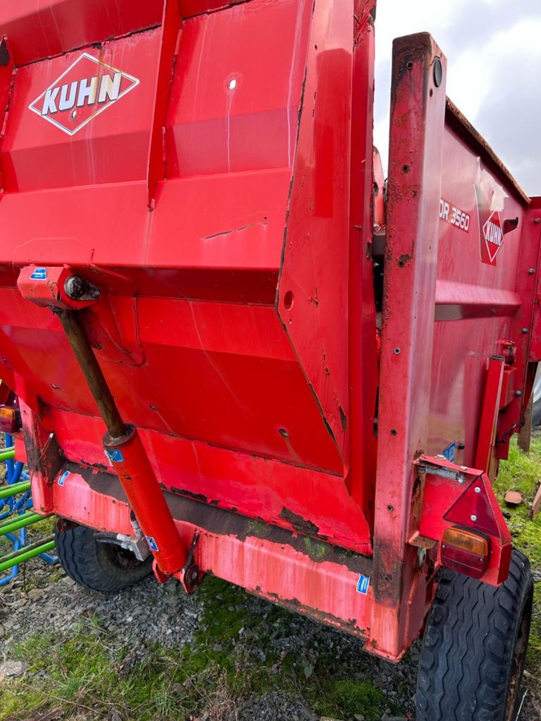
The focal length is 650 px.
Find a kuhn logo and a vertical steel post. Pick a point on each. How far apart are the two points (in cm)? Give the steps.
Kuhn logo: pixel (81, 93), depth: about 158.2 cm
Vertical steel post: pixel (407, 327), depth: about 148.2 cm
Gap in the image plane: about 96.9 cm
Depth gap = 158.2 - 148.2 = 10.0 cm
Total distance = sqrt(gap in the image plane^2 + depth gap^2) = sqrt(96.9^2 + 10.0^2) = 97.4 cm
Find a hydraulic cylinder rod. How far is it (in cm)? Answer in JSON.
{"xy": [128, 456], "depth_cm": 170.6}
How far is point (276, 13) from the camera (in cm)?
133.4
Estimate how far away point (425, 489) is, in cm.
158.9
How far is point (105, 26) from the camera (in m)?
1.55
